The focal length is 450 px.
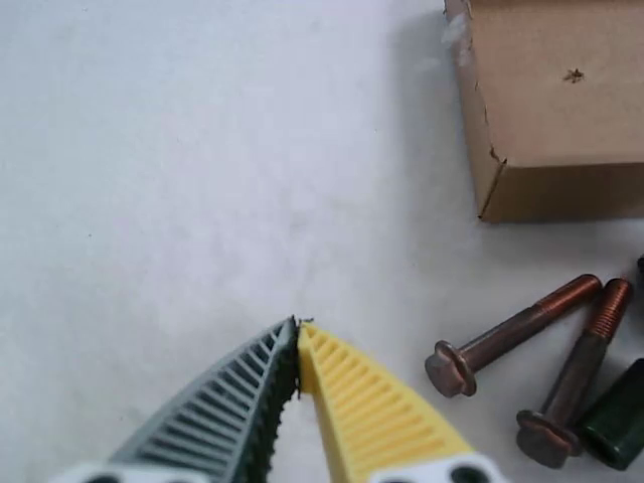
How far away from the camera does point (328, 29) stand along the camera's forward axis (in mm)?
278

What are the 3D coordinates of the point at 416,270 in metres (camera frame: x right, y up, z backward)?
(0.040, -0.012, -0.193)

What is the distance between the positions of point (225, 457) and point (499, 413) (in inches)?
4.57

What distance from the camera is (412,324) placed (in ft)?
0.59

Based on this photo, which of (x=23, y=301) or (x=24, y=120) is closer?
(x=23, y=301)

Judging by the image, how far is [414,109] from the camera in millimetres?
239

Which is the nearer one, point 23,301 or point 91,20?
point 23,301

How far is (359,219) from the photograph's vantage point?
0.682 feet

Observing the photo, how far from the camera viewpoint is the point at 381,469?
8.1 centimetres

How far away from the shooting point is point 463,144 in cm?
22.4

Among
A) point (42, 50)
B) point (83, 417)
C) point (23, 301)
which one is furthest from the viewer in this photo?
point (42, 50)

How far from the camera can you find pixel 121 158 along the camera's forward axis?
242 mm

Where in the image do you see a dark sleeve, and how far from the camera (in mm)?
[619, 413], 146 mm

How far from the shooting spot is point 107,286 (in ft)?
0.67

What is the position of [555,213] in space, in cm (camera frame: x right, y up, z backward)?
(9.8, 1.2, -19.1)

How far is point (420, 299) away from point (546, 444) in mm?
66

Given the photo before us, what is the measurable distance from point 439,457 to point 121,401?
5.50 inches

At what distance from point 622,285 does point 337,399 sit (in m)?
0.14
